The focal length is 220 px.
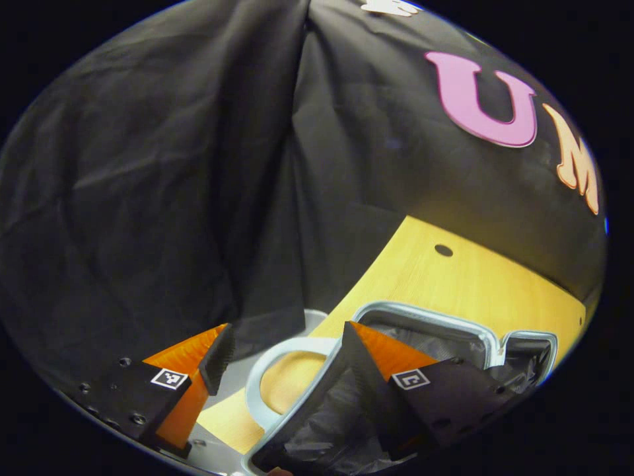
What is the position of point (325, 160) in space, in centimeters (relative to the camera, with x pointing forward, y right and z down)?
(61.4, 3.1, -26.9)

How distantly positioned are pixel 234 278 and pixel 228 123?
547 millimetres

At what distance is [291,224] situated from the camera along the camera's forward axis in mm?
727

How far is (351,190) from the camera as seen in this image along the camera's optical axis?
639 millimetres

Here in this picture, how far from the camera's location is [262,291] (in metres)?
0.754

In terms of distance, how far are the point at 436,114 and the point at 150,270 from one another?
2.776ft

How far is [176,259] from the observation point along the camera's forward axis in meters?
0.449

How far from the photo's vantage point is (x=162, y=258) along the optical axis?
0.417 meters

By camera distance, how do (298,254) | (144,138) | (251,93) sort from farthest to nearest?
1. (298,254)
2. (251,93)
3. (144,138)

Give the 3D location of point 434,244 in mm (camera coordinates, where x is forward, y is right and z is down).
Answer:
(473, 296, 16)

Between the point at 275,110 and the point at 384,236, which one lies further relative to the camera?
the point at 384,236

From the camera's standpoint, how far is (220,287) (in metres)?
0.601

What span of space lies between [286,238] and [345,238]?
20.8cm

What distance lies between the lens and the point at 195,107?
0.327 m

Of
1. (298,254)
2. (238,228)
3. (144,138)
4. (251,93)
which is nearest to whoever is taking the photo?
(144,138)

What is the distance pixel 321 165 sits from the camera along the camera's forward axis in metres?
0.627

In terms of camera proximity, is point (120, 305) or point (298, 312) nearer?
point (120, 305)

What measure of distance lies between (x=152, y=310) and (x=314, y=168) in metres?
0.696

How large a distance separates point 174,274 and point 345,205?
0.566 meters

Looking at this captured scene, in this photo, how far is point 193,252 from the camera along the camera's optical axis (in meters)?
0.486

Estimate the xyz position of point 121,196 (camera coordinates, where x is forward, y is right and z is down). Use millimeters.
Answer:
(287, -396, -104)

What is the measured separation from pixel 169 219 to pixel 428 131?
68.5cm

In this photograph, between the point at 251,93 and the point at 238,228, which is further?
the point at 238,228
